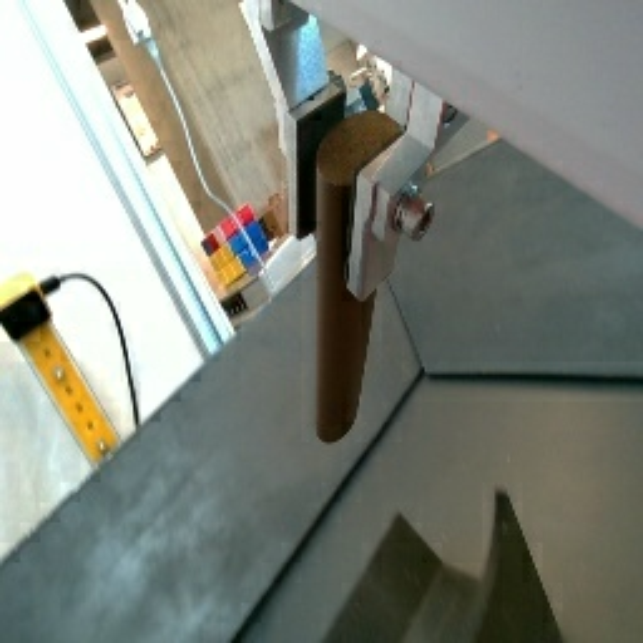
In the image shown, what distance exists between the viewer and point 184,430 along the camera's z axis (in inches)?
17.45

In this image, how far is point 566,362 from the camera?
1.132 ft

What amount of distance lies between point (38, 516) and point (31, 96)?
391mm

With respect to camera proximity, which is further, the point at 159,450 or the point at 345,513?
the point at 159,450

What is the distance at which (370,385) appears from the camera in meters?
0.483

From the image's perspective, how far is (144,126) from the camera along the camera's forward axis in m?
4.607

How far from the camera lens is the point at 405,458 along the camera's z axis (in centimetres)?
40.1

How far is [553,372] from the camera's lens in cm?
35.5

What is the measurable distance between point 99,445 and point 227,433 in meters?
0.162

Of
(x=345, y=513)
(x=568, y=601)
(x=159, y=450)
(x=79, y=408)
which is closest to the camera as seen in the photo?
(x=568, y=601)

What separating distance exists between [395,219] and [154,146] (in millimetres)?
5189

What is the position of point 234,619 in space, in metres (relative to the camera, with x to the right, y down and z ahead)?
(-0.071, 0.199, 0.352)

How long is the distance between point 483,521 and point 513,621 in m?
0.101

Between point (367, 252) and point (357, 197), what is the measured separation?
1.3 cm

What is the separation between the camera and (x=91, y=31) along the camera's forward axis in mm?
4333

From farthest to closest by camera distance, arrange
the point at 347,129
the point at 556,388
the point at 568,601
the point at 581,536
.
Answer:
1. the point at 556,388
2. the point at 581,536
3. the point at 568,601
4. the point at 347,129

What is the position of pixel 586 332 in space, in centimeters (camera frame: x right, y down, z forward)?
(23.4, 0.5, 33.4)

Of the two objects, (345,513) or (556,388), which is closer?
(556,388)

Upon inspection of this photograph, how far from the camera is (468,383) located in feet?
1.414

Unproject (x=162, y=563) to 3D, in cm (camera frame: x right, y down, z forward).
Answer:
(-14.5, 17.2, 37.2)

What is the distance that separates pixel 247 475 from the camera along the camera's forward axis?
419 millimetres

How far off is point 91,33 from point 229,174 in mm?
2813

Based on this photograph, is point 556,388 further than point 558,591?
Yes
